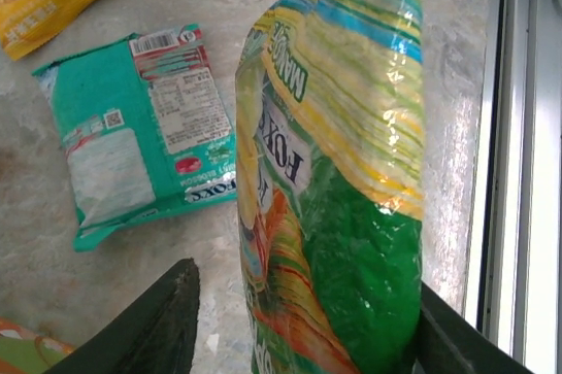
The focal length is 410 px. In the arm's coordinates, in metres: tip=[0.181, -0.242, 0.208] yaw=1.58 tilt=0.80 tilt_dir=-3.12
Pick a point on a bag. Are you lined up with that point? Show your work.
Bag: at (330, 90)
Spot straight below the gripper: (288, 280)
Offset right in the picture ≈ 0.008 m
Offset up in the picture ≈ 0.032 m
Picture right, in the arm's axes = (cos(yaw), sin(yaw)) = (cos(1.58), sin(1.58)) = (-0.009, 1.000)
Picture up, in the arm's axes = (-sin(yaw), cos(yaw)) = (-1.000, -0.009)
Move = offset right × picture right + offset up × picture up = 0.008 × (-0.009, 1.000) + 0.032 × (-1.000, -0.009) = (-0.032, 0.008) m
New position = tip + move = (0.181, -0.242) + (-0.032, 0.008) = (0.149, -0.234) m
Length of the move = √((-0.032)² + 0.008²) = 0.033 m
Lined up (within 0.02 m)? 0.033 ≥ 0.02, so no
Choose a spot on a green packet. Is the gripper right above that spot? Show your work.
Green packet: at (146, 134)
Spot straight below the gripper: (288, 280)
Offset right in the picture ≈ -0.102 m
Offset up in the picture ≈ 0.096 m
Picture right, in the arm's axes = (cos(yaw), sin(yaw)) = (cos(1.58), sin(1.58)) = (-0.009, 1.000)
Picture up, in the arm's axes = (-sin(yaw), cos(yaw)) = (-1.000, -0.009)
Move = offset right × picture right + offset up × picture up = -0.102 × (-0.009, 1.000) + 0.096 × (-1.000, -0.009) = (-0.095, -0.103) m
New position = tip + move = (0.181, -0.242) + (-0.095, -0.103) = (0.086, -0.345) m
Length of the move = √((-0.095)² + (-0.103)²) = 0.140 m
Lined up (within 0.02 m)? 0.140 ≥ 0.02, so no
